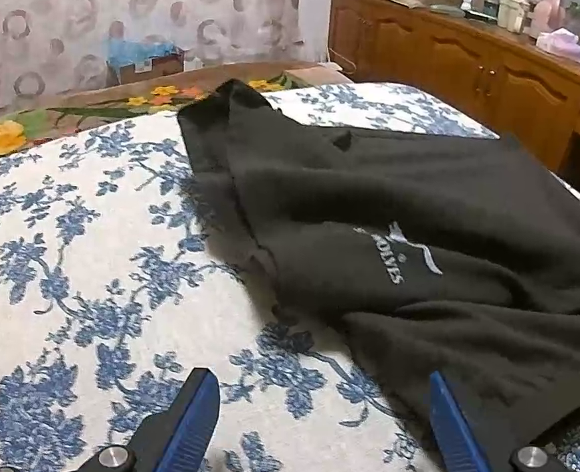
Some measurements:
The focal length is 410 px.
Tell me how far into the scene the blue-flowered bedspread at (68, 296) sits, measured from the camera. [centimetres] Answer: 19.0 centimetres.
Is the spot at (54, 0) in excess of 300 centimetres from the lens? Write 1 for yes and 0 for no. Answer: 0
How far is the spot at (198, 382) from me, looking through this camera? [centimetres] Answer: 10.3 centimetres.
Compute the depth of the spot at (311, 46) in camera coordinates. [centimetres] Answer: 214.6 centimetres.
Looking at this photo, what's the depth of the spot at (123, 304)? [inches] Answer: 7.4 inches.
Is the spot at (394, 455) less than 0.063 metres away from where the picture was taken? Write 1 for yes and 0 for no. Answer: 0
